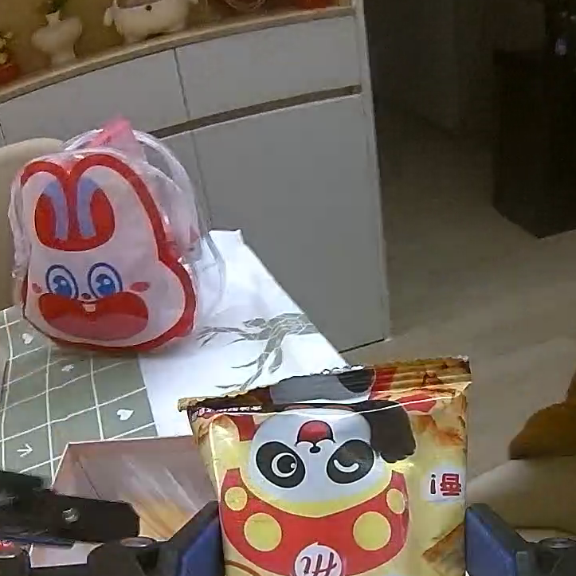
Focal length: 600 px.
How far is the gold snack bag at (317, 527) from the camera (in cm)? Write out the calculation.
Real size ≈ 4.8 cm
Edge pixels: (222, 532), (463, 521)
Size in pixels = √((463 - 222)² + (532 - 521)²) = 241 px
Distance = focal length · real size / size in pixels = 600 · 4.8 / 241 = 12.0 cm
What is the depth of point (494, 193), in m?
2.432
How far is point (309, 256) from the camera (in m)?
1.566
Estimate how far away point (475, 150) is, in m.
2.956
